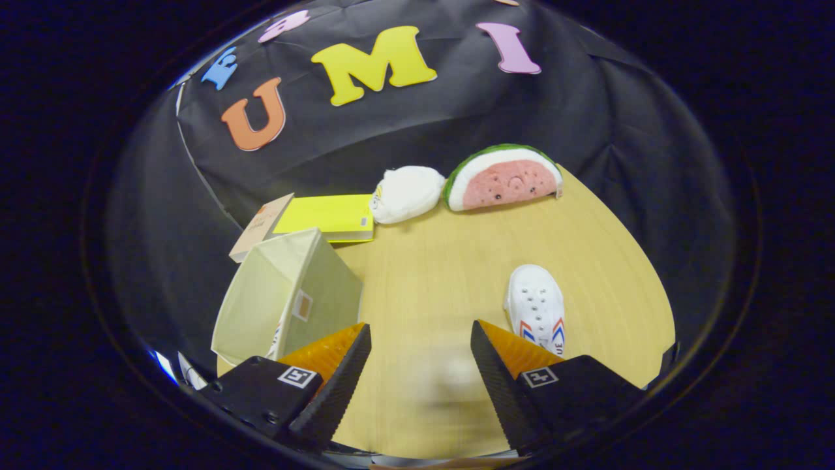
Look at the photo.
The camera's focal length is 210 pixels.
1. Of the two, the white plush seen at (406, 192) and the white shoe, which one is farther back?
the white plush
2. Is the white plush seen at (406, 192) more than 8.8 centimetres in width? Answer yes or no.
yes
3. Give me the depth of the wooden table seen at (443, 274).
roughly 38.4 centimetres
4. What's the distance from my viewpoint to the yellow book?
roughly 49.9 centimetres
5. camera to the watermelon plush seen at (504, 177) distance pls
roughly 41.7 centimetres
